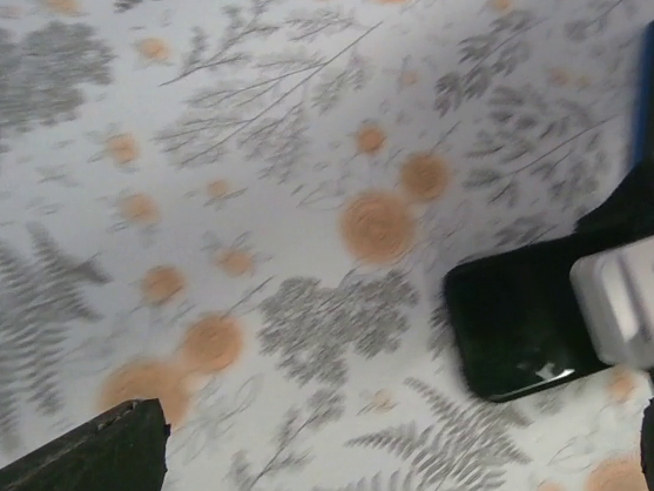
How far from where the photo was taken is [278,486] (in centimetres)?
24.9

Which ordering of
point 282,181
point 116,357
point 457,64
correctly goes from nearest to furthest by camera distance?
point 116,357 → point 282,181 → point 457,64

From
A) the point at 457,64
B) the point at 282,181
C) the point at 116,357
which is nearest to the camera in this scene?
the point at 116,357

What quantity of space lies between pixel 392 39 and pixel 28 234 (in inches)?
9.01

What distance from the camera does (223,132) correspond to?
0.958 feet

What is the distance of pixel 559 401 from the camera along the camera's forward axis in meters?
0.264

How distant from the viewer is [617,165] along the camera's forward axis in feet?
0.987

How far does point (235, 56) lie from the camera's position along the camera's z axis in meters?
0.304

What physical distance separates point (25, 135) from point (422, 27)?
0.233m

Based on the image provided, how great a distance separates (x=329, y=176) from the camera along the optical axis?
0.289 m

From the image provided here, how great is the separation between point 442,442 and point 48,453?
21.8cm

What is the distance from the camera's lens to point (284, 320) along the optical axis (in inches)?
10.58

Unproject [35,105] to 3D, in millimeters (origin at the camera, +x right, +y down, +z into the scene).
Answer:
(-154, -75, 290)

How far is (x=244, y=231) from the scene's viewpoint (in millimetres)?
279

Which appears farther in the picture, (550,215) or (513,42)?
(513,42)

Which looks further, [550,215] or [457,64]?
[457,64]

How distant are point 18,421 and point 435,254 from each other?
0.218m

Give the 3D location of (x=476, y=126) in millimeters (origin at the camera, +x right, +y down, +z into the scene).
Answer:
(91, -73, 302)

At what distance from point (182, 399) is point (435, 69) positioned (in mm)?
235

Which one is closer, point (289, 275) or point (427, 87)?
point (289, 275)

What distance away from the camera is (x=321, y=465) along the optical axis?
0.252 metres

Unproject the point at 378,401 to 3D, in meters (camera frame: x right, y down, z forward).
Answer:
(0.027, 0.080, 0.261)

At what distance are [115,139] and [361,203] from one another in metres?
0.136
